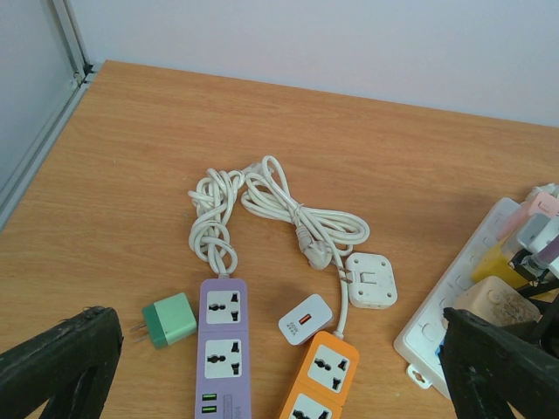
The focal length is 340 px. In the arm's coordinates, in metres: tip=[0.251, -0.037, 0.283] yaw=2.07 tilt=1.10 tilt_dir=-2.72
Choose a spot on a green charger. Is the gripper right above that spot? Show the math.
Green charger: at (168, 319)
Where the gripper would land: (231, 417)
Gap right in the image ≈ -0.071 m
Gap up in the image ≈ 0.079 m
Image right, in the arm's axes = (cos(yaw), sin(yaw)) = (cos(2.07), sin(2.07)) = (-0.479, 0.878)
Image up, in the arm's axes = (-sin(yaw), cos(yaw)) = (-0.878, -0.479)
Move = gap right × image right + gap up × image up = -0.071 × (-0.479, 0.878) + 0.079 × (-0.878, -0.479) = (-0.035, -0.100) m
Goal = tip + move = (0.251, -0.037) + (-0.035, -0.100) = (0.216, -0.137) m
Distance to move = √((-0.035)² + (-0.100)²) = 0.106 m
Lined up (within 0.02 m)? 0.106 ≥ 0.02, so no
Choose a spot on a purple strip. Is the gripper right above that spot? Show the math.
Purple strip: at (223, 336)
Where the gripper would land: (231, 417)
Gap right in the image ≈ -0.015 m
Gap up in the image ≈ 0.065 m
Image right, in the arm's axes = (cos(yaw), sin(yaw)) = (cos(2.07), sin(2.07)) = (-0.479, 0.878)
Image up, in the arm's axes = (-sin(yaw), cos(yaw)) = (-0.878, -0.479)
Move = gap right × image right + gap up × image up = -0.015 × (-0.479, 0.878) + 0.065 × (-0.878, -0.479) = (-0.050, -0.044) m
Goal = tip + move = (0.251, -0.037) + (-0.050, -0.044) = (0.201, -0.081) m
Distance to move = √((-0.050)² + (-0.044)²) = 0.067 m
Lined up (within 0.02 m)? 0.067 ≥ 0.02, so no
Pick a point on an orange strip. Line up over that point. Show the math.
Orange strip: at (328, 367)
Where the gripper would land: (231, 417)
Gap right in the image ≈ 0.091 m
Gap up in the image ≈ 0.043 m
Image right, in the arm's axes = (cos(yaw), sin(yaw)) = (cos(2.07), sin(2.07)) = (-0.479, 0.878)
Image up, in the arm's axes = (-sin(yaw), cos(yaw)) = (-0.878, -0.479)
Move = gap right × image right + gap up × image up = 0.091 × (-0.479, 0.878) + 0.043 × (-0.878, -0.479) = (-0.081, 0.059) m
Goal = tip + move = (0.251, -0.037) + (-0.081, 0.059) = (0.170, 0.022) m
Distance to move = √((-0.081)² + 0.059²) = 0.100 m
Lined up already (within 0.02 m)? 0.100 ≥ 0.02, so no
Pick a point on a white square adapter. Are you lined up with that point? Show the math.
White square adapter: at (372, 278)
Where the gripper would land: (231, 417)
Gap right in the image ≈ 0.153 m
Gap up in the image ≈ 0.144 m
Image right, in the arm's axes = (cos(yaw), sin(yaw)) = (cos(2.07), sin(2.07)) = (-0.479, 0.878)
Image up, in the arm's axes = (-sin(yaw), cos(yaw)) = (-0.878, -0.479)
Move = gap right × image right + gap up × image up = 0.153 × (-0.479, 0.878) + 0.144 × (-0.878, -0.479) = (-0.200, 0.065) m
Goal = tip + move = (0.251, -0.037) + (-0.200, 0.065) = (0.051, 0.028) m
Distance to move = √((-0.200)² + 0.065²) = 0.210 m
Lined up (within 0.02 m)? 0.210 ≥ 0.02, so no
